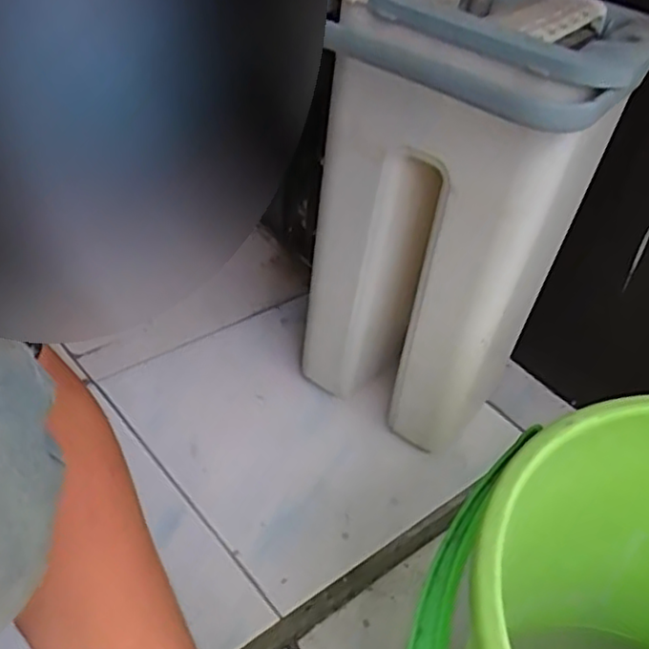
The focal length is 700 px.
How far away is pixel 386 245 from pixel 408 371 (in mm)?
120

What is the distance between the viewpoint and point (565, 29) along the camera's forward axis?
1.630ft

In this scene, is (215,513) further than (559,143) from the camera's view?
Yes

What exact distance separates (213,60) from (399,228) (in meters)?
0.40

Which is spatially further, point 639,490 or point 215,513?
point 215,513

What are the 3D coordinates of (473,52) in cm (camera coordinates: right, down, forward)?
(9.5, -17.1, 45.2)

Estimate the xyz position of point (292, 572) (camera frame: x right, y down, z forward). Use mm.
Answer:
(-25, 192, 530)

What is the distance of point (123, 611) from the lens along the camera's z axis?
0.997ft

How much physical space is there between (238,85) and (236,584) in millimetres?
562

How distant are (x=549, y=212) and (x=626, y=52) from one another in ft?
0.38

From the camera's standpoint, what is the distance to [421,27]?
1.502 ft

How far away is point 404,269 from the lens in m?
0.58

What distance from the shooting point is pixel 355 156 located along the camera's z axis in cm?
52.1

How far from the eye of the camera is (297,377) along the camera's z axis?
2.305 ft

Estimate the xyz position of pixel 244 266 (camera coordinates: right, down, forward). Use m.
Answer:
(-0.096, -0.069, 0.859)

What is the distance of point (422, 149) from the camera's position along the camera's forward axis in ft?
1.59

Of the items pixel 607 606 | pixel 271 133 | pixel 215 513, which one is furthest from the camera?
pixel 271 133

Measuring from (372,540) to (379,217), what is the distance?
0.26 m

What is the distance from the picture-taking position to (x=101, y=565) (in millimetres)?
313

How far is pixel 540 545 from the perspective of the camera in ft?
1.45

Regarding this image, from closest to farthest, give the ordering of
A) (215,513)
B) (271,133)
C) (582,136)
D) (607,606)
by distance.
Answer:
(582,136) < (607,606) < (215,513) < (271,133)

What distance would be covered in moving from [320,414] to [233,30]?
1.428ft

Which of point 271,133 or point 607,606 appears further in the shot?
point 271,133
